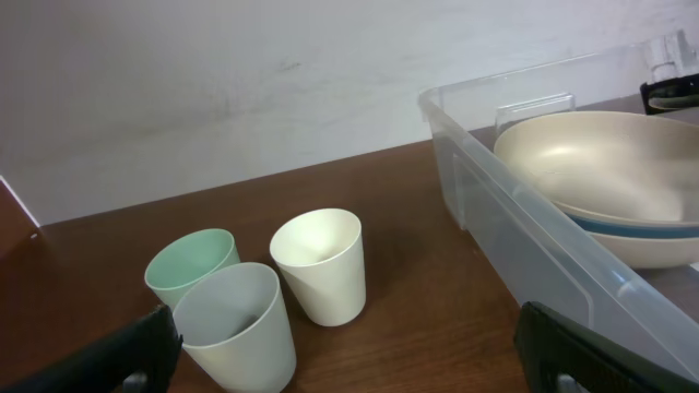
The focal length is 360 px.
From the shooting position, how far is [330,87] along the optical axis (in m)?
0.57

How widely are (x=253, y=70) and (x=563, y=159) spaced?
1.469 ft

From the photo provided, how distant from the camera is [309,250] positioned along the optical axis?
323mm

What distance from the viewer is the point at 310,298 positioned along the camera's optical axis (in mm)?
292

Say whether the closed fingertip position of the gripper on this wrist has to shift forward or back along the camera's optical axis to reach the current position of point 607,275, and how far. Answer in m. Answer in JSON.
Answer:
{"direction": "forward", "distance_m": 0.051}

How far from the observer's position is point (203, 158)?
609 mm

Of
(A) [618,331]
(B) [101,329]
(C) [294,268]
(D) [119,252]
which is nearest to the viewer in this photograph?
(A) [618,331]

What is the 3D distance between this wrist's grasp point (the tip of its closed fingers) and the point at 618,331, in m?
0.14

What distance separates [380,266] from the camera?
37.1cm

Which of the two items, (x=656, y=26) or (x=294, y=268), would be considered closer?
(x=294, y=268)

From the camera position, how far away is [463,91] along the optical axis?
1.223 ft

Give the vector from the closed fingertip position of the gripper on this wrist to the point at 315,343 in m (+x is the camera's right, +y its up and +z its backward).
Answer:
(-0.030, -0.092, -0.208)

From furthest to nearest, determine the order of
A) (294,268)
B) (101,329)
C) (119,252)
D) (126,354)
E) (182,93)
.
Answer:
(182,93) > (119,252) > (101,329) > (294,268) > (126,354)

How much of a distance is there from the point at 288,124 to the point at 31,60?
382 mm

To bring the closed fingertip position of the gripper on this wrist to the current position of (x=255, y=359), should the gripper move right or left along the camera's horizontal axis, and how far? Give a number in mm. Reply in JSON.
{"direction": "left", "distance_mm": 62}

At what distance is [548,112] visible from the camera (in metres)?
0.41

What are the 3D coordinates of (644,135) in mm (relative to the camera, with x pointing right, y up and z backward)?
(307, 64, -366)

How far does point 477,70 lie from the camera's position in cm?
58.5

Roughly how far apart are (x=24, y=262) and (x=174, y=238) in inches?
9.62

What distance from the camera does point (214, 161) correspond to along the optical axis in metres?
0.61

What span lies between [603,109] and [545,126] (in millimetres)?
76

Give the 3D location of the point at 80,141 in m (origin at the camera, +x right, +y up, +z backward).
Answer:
(-0.443, 0.092, -0.575)

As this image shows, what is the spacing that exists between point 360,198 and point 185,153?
322 millimetres

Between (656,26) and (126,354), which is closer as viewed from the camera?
(126,354)

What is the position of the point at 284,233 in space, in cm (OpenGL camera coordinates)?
(-5.7, -3.1, -30.8)

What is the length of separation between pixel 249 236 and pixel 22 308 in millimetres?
285

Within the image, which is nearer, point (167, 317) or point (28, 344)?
point (167, 317)
